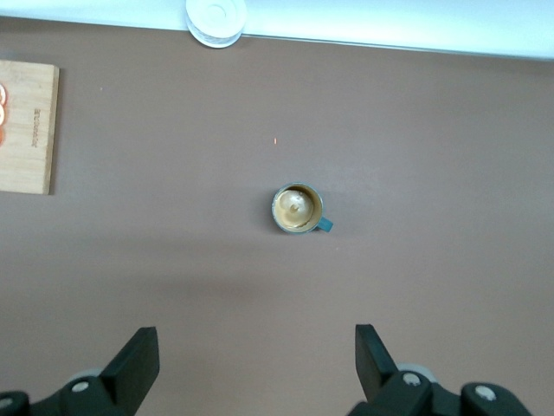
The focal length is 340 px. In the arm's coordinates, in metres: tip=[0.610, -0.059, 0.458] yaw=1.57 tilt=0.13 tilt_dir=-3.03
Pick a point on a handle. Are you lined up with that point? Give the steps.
Handle: pixel (324, 224)
Where the gripper would land: (274, 245)
Error right in the image ≈ 0.089 m
Error up in the image ≈ 0.038 m
Image right, in the arm's axes = (cos(yaw), sin(yaw)) = (cos(1.57), sin(1.57)) = (0.001, 1.000)
Image up, in the arm's axes = (-sin(yaw), cos(yaw)) = (-1.000, 0.001)
Move = error right × image right + error up × image up = 0.089 × (0.001, 1.000) + 0.038 × (-1.000, 0.001) = (-0.038, 0.089) m
Target = tip + move = (0.610, -0.059) + (-0.038, 0.089) = (0.572, 0.030) m
Length of the move = √((-0.038)² + 0.089²) = 0.097 m
Lined up (within 0.02 m)? 0.097 ≥ 0.02, so no
